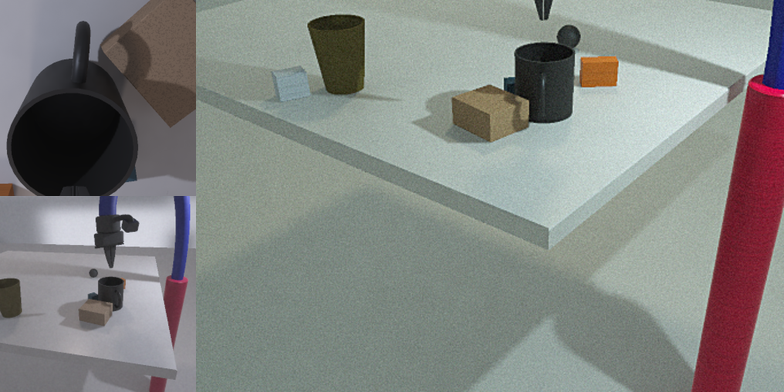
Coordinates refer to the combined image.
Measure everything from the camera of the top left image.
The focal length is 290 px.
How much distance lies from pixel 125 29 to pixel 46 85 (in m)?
0.08

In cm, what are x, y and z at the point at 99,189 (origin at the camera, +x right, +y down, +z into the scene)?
(0.1, 6.5, 21.0)

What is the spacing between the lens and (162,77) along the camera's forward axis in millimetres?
230

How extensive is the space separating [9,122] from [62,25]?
0.348 ft

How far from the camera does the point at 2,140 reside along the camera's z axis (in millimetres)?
284

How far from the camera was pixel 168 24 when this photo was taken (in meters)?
0.22

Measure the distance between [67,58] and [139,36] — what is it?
72mm

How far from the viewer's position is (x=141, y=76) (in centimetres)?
22.8

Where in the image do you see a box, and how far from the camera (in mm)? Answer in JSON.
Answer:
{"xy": [173, 55], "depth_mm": 224}

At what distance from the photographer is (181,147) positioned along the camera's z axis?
29.8 cm

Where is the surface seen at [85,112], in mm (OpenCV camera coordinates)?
(-12, 14, 275)

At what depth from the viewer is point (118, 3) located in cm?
24.9

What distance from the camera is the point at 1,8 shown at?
243 mm

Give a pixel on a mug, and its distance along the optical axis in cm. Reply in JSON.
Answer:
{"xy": [72, 129], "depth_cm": 28.0}

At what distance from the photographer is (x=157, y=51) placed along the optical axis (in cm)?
22.3
